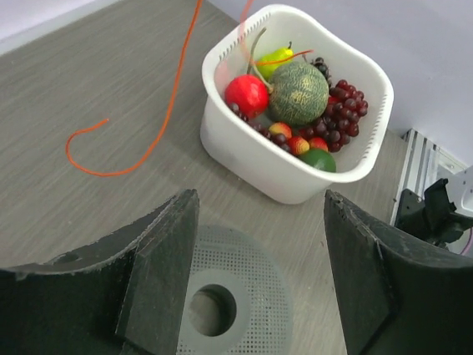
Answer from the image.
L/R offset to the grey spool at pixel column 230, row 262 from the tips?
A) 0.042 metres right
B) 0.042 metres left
B

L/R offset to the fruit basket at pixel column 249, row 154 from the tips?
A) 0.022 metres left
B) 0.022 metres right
A

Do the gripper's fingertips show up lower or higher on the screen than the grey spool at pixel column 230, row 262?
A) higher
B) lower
A

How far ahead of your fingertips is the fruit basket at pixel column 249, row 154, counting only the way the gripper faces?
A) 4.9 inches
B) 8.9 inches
B

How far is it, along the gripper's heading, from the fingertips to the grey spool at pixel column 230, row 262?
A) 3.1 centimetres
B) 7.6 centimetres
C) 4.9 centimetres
B

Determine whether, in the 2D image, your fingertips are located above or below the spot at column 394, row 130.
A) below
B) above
A

